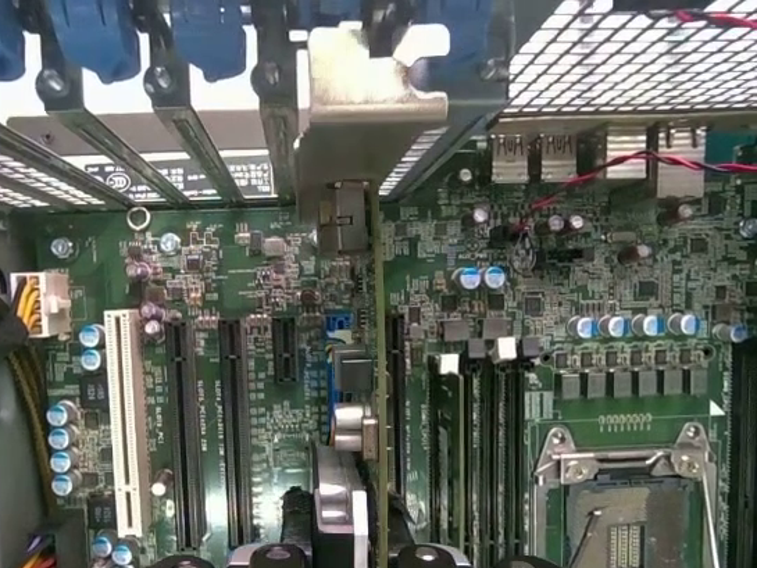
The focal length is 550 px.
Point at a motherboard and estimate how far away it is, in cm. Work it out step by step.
Location: (560, 343)
Edge pixels: (49, 385), (729, 403)
Size in the image = sqrt((729 - 49)**2 + (403 - 385)**2) = 680 px
True size ~ 27.3 cm
Depth = focal length * true size / size in the image = 550 * 27.3 / 680 = 22.1 cm
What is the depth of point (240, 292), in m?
0.21
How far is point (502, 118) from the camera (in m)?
0.18
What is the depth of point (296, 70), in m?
0.10
